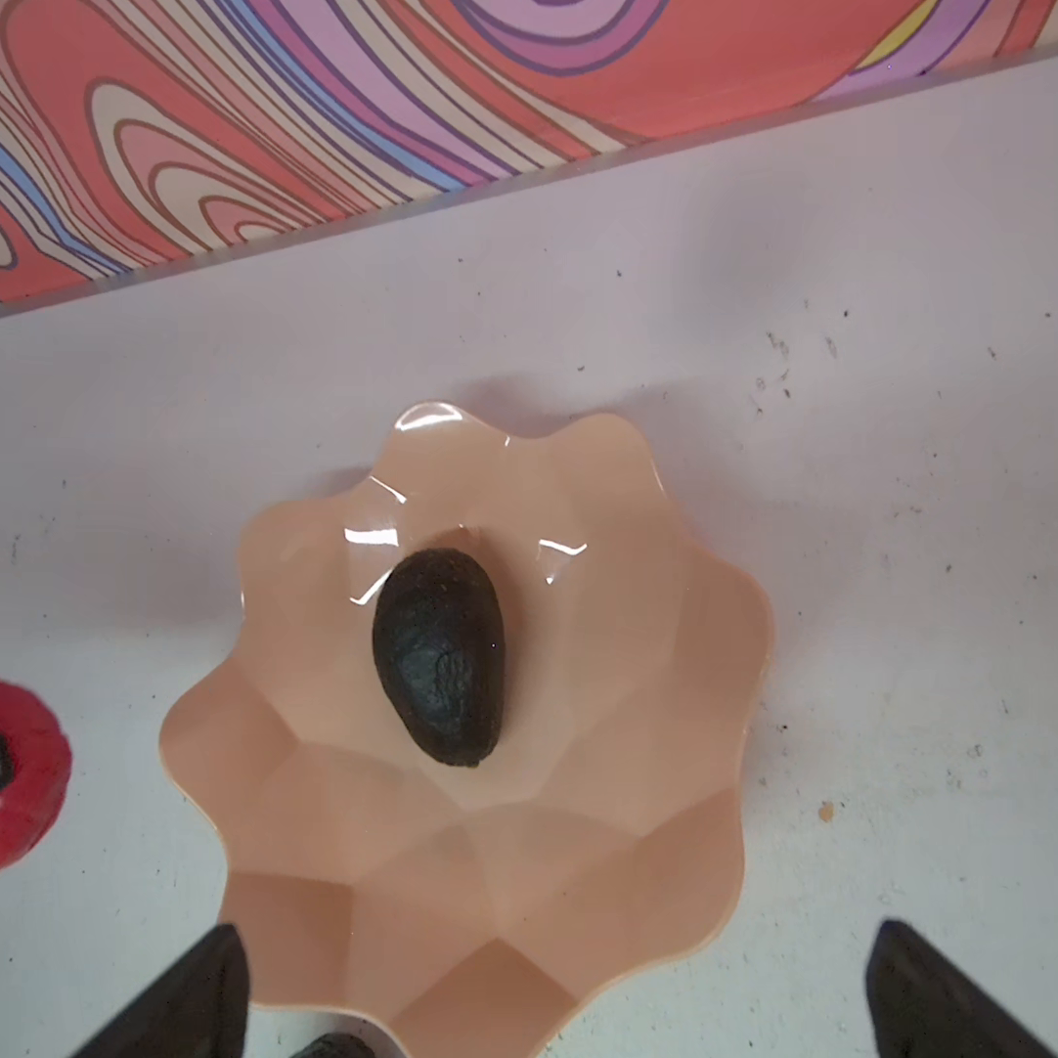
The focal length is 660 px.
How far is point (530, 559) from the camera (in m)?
0.33
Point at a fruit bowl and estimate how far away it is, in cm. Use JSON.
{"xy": [438, 898], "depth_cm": 27.8}
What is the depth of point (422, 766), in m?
0.32
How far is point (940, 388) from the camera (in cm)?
32.5
